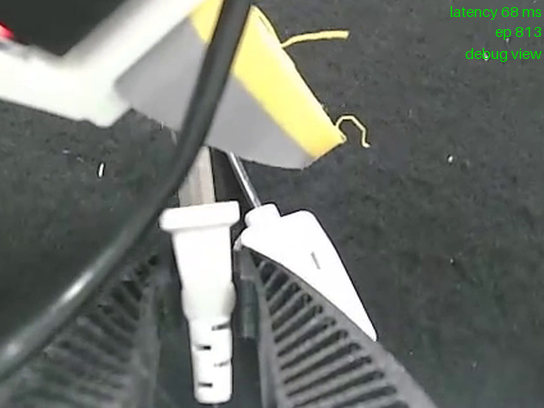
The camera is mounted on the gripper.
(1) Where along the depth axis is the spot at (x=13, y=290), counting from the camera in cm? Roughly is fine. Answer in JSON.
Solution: {"answer_cm": 18}
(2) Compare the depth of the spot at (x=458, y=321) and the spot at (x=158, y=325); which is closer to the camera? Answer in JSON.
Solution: {"answer": "spot at (x=158, y=325)"}
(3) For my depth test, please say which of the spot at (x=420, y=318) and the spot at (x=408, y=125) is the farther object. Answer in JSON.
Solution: {"answer": "spot at (x=408, y=125)"}
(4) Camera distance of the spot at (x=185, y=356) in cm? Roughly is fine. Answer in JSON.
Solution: {"answer_cm": 17}
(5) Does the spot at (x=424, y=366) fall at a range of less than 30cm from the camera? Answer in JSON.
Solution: {"answer": true}
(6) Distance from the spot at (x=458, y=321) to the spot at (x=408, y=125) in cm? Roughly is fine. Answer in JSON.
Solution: {"answer_cm": 8}
